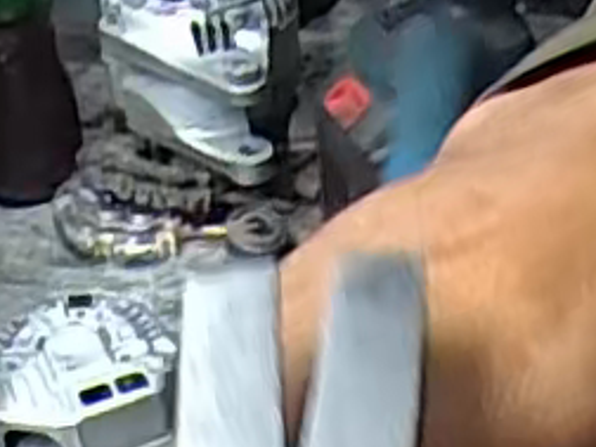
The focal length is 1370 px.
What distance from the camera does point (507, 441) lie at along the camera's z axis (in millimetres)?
185

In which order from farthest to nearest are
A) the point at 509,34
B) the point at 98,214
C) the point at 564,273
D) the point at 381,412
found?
the point at 98,214, the point at 509,34, the point at 564,273, the point at 381,412

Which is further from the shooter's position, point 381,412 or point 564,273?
point 564,273

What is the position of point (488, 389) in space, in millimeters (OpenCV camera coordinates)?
(25, 22, 185)

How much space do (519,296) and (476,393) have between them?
0.067 ft

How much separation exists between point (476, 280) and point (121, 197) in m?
0.66

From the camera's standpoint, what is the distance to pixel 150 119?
2.811ft

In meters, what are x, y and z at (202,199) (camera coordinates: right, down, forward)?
(-0.060, -0.015, 0.854)

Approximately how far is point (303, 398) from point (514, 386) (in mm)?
31

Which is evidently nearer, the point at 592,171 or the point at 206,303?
the point at 206,303

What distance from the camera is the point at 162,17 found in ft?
2.71

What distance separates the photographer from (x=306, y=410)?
0.17 m

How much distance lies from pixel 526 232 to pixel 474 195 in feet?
0.06

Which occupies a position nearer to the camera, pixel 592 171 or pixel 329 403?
pixel 329 403

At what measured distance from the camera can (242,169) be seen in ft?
2.78

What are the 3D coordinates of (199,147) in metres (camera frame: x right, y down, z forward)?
(-0.061, -0.047, 0.845)

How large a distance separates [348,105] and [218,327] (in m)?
0.55

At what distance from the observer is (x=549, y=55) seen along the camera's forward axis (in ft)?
0.92

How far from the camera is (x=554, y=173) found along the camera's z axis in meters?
0.23

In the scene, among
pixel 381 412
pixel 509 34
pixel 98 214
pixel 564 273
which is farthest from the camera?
pixel 98 214

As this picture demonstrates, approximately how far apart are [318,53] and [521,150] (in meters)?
0.79

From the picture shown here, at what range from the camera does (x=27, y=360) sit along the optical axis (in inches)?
29.19

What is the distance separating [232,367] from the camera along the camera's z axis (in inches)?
6.97
